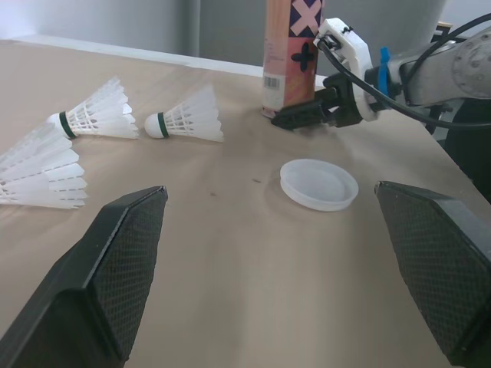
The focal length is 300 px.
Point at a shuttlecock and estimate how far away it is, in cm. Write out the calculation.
Position in the image: (193, 118)
Opposite edges: (145, 128), (218, 113)
Apparent size = sqrt((218 - 145)^2 + (128 - 113)^2) = 75 px
Real size ≈ 7.6 cm
Distance from the camera = focal length * real size / apparent size = 300 * 7.6 / 75 = 30.4 cm
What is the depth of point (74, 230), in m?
0.209
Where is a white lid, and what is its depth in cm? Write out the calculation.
Position in the image: (317, 184)
Opposite edges: (280, 175), (356, 195)
Apparent size = sqrt((356 - 280)^2 + (195 - 175)^2) = 79 px
Real size ≈ 6.8 cm
Distance from the camera = focal length * real size / apparent size = 300 * 6.8 / 79 = 25.8 cm
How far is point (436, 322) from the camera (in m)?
0.069
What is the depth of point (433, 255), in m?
0.070
